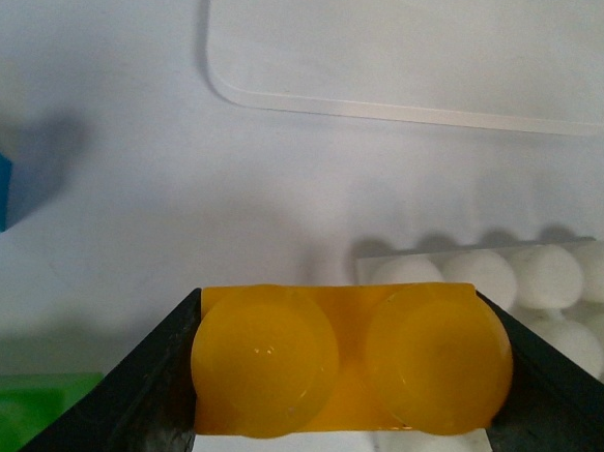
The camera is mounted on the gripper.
How far off is the yellow block located at 350,354 from point 397,290?

Around 0.7 inches

From the camera, how far is point 549,412?

Around 2.8 inches

please estimate depth for point 296,276

Around 7.1 inches

